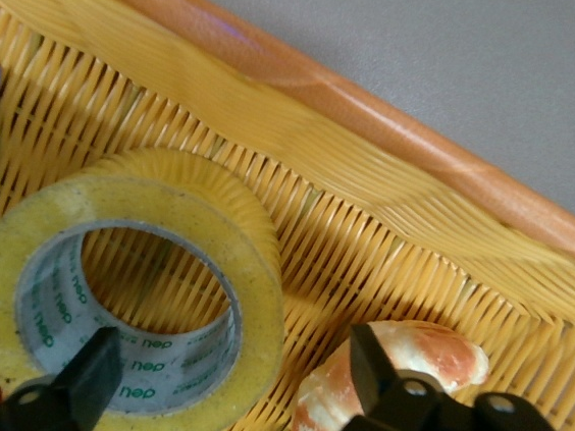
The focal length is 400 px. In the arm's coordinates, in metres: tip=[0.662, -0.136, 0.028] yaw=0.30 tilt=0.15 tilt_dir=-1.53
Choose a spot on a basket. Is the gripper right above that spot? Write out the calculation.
Basket: pixel (399, 226)
Where the gripper would land: (236, 331)
Gap right in the image: about 0.066 m
Gap up in the image: about 0.042 m
Image right, in the arm's axes = (cos(yaw), sin(yaw)) = (cos(0.30), sin(0.30)) = (0.955, 0.296)
Image up, in the arm's axes = (-sin(yaw), cos(yaw)) = (-0.296, 0.955)
Move = gap right * image right + gap up * image up = 0.066 * (0.955, 0.296) + 0.042 * (-0.296, 0.955) = (0.051, 0.060) m
Goal = tip + move = (0.662, -0.136) + (0.051, 0.060) = (0.713, -0.076) m
Length of the move = sqrt(0.051^2 + 0.060^2) = 0.079 m
Lined up (within 0.02 m)? 0.079 >= 0.02, so no
